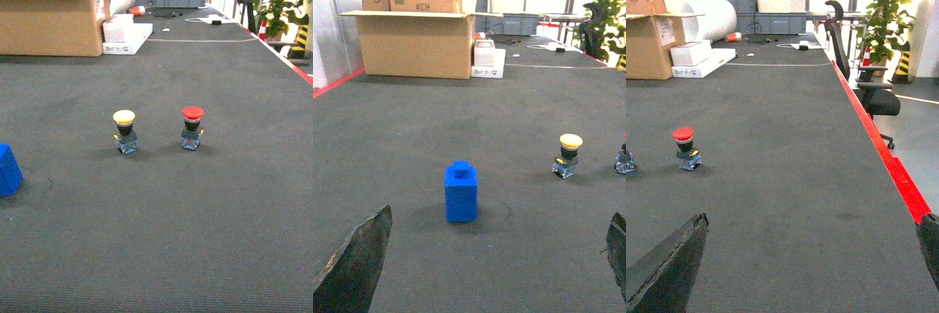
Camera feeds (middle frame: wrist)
> Is the gap between the camera and the dark mat at (458, 260) smaller than 600 millimetres? Yes or no?
Yes.
> Is the gap between the camera and the spot at pixel (506, 81) smaller than 590 millimetres? Yes or no?
No.
> Is the gap between the camera and the spot at pixel (316, 295) smaller than 100 millimetres? Yes or no?
Yes.
> Is the gap between the camera and the spot at pixel (517, 219) smaller than 920 millimetres? Yes or no?
Yes.
> Is the gap between the camera and the spot at pixel (510, 250) smaller than 700 millimetres? Yes or no?
Yes.
